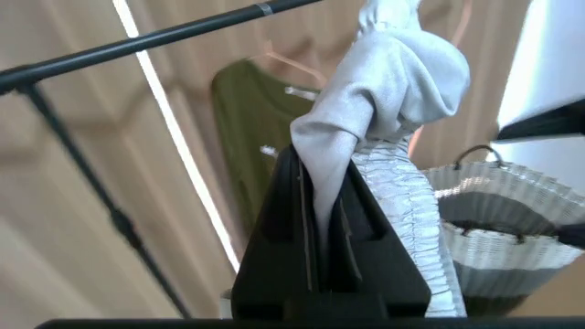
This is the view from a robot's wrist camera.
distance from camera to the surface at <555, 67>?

Roughly 1.239 meters.

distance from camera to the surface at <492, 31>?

Roughly 1.147 meters.

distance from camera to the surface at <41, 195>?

Roughly 0.682 meters.

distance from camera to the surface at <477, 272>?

Roughly 0.924 meters.

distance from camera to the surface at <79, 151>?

Roughly 0.503 meters.

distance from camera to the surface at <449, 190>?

Roughly 1.142 meters.

